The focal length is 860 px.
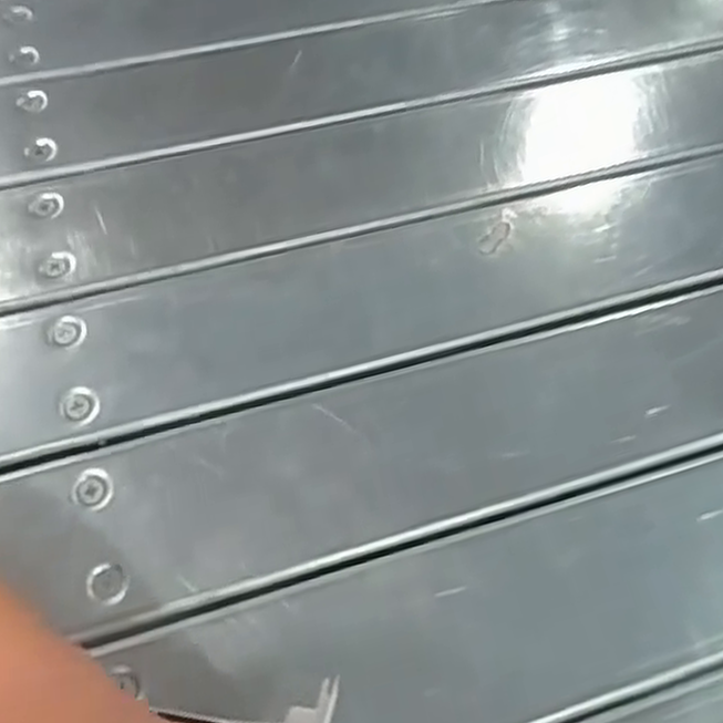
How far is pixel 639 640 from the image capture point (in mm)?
480

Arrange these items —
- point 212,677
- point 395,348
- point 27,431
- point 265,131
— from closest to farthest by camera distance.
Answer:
point 212,677 → point 27,431 → point 395,348 → point 265,131

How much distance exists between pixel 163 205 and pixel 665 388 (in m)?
0.35

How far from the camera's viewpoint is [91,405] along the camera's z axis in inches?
19.69

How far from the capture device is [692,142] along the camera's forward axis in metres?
0.66

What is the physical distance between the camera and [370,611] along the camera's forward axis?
0.47 metres

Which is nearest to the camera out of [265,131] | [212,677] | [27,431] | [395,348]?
[212,677]

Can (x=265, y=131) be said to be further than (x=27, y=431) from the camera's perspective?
Yes

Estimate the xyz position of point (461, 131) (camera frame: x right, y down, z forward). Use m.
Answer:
(0.075, -0.174, 0.638)

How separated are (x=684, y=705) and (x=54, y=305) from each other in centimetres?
40.7

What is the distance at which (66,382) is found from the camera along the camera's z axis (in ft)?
1.66

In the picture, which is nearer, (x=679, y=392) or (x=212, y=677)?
(x=212, y=677)

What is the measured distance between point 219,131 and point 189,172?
0.04 m

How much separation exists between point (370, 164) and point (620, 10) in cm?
30.9

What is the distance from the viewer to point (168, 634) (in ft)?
1.48

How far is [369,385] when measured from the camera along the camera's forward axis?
1.735ft

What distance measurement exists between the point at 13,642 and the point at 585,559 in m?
0.32

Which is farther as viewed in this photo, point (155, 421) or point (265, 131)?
point (265, 131)

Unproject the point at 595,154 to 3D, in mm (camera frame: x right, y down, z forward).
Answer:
(174, -155, 641)

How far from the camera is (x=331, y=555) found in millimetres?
479

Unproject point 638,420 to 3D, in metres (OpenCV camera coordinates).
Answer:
(0.164, 0.032, 0.541)

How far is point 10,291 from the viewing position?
53.7 cm

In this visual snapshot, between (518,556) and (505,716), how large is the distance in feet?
0.25
